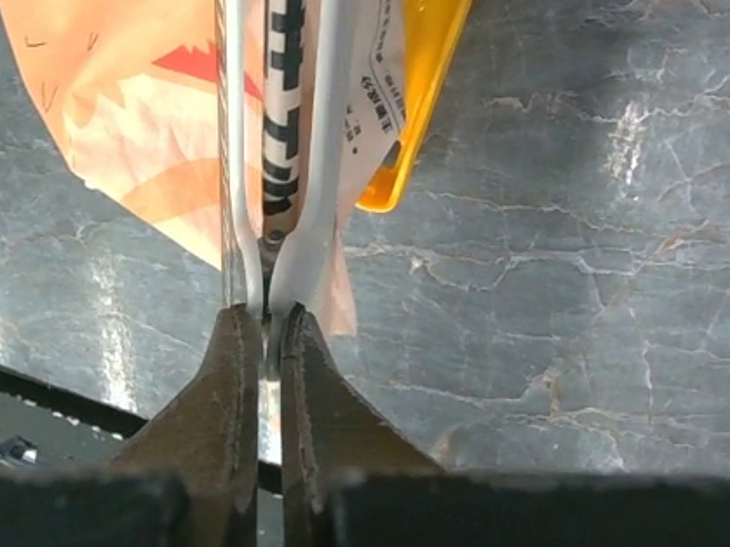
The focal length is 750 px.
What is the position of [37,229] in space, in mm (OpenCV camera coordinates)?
(-170, -23, 372)

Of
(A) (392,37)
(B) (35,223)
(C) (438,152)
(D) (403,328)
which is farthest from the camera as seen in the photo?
(B) (35,223)

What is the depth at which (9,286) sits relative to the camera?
0.40m

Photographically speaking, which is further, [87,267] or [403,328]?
[87,267]

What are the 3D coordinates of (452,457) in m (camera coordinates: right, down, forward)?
(0.040, 0.087, 0.367)

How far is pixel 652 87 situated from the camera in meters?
0.25

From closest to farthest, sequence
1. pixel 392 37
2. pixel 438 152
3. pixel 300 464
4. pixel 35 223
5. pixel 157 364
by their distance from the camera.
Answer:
pixel 300 464 < pixel 392 37 < pixel 438 152 < pixel 35 223 < pixel 157 364

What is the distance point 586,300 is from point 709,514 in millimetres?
272

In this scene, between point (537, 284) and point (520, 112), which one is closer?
point (520, 112)

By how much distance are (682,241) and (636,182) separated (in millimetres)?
27

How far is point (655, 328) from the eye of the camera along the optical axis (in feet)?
0.97

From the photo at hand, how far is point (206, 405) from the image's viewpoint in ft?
0.31

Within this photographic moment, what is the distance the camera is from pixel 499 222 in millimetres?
291

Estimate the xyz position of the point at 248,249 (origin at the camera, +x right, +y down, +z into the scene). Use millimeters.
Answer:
(-22, -5, 142)

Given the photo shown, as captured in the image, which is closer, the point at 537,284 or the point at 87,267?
the point at 537,284

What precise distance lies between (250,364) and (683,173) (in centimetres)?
20.0

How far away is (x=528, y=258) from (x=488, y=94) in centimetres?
6.7

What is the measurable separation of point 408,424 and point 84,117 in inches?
9.20

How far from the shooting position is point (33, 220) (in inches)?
14.59

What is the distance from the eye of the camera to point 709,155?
256 mm

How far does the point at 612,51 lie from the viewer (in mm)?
246

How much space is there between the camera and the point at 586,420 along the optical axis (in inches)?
13.01

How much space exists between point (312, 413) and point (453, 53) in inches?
7.71
